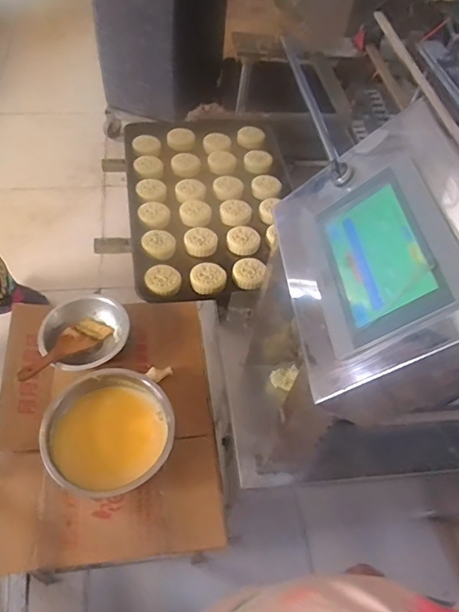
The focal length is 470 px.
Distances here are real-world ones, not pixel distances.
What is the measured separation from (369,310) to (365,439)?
0.427 metres

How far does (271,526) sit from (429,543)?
0.468m

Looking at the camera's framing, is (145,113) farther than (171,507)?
Yes

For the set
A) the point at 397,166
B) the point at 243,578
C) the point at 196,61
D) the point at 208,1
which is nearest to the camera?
the point at 397,166

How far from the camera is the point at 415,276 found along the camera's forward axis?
473 mm

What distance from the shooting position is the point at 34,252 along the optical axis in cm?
185.6

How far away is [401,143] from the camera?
0.563 m

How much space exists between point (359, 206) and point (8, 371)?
783 millimetres

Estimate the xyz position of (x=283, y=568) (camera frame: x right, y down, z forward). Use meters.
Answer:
(0.146, 0.716, 1.280)

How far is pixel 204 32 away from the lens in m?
2.205

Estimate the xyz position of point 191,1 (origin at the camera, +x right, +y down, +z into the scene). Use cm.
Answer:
(-16.6, -132.5, 207.3)

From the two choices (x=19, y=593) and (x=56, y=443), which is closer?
(x=56, y=443)

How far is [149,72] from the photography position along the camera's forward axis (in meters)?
2.022

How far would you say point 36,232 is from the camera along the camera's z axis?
1.905 meters

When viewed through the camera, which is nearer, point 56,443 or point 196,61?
point 56,443

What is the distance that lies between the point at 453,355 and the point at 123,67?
2.029 m

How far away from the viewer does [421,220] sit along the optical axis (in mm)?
491

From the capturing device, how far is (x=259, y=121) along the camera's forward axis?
4.224 feet

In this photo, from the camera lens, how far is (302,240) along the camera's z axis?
0.598 m

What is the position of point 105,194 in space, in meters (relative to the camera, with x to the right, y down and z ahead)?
(-0.567, -0.508, 2.147)

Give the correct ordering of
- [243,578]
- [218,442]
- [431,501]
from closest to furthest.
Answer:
1. [218,442]
2. [243,578]
3. [431,501]

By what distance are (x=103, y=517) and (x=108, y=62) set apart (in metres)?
1.912

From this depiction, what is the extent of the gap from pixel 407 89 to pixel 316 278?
2.832 ft
